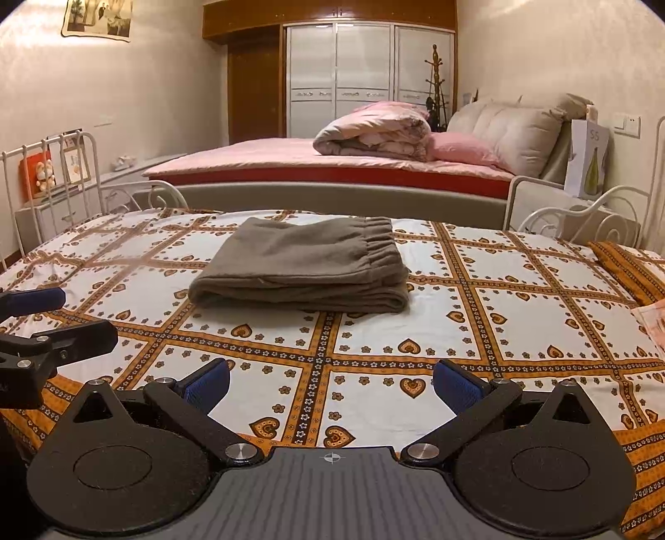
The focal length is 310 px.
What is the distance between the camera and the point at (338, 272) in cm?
39.6 cm
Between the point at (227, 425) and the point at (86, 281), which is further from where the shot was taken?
the point at (86, 281)
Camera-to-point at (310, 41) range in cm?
307.2 cm
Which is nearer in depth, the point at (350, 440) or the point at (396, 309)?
the point at (350, 440)
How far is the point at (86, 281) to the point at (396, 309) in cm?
58.3 cm
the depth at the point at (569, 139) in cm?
97.0 cm
